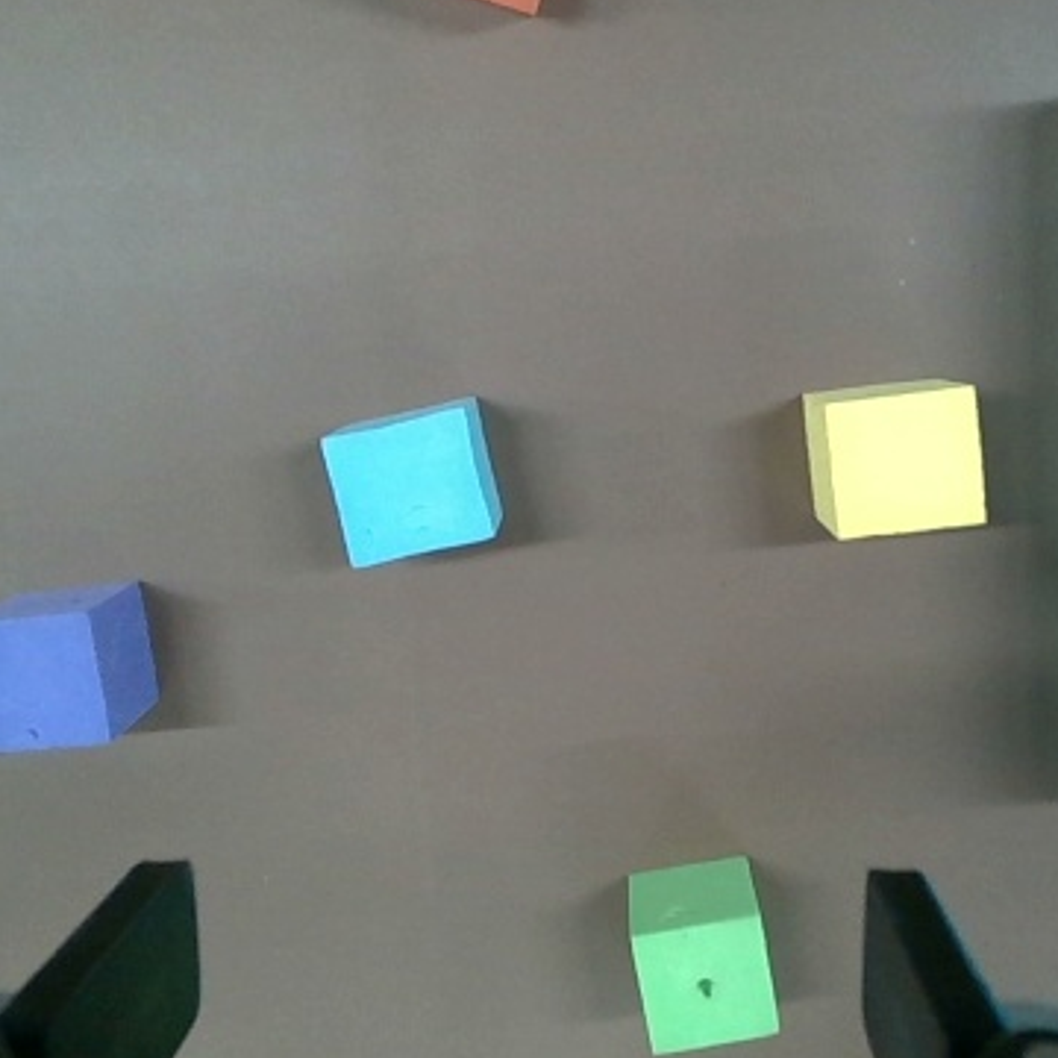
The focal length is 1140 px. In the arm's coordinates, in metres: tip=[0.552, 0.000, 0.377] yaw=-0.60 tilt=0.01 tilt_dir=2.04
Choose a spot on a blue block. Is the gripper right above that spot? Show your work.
Blue block: pixel (415, 489)
Going straight down, the gripper lands at: (593, 517)
Gap right in the picture ≈ -0.073 m
Gap up in the picture ≈ 0.022 m
Picture right, in the arm's axes = (cos(yaw), sin(yaw)) = (cos(-0.60), sin(-0.60)) = (0.825, -0.565)
Picture up, in the arm's axes = (-sin(yaw), cos(yaw)) = (0.565, 0.825)
Move = gap right × picture right + gap up × picture up = -0.073 × (0.825, -0.565) + 0.022 × (0.565, 0.825) = (-0.048, 0.059) m
Goal = tip + move = (0.552, 0.000) + (-0.048, 0.059) = (0.504, 0.059) m
Distance to move = √((-0.048)² + 0.059²) = 0.076 m
Lined up (within 0.02 m)? 0.076 ≥ 0.02, so no
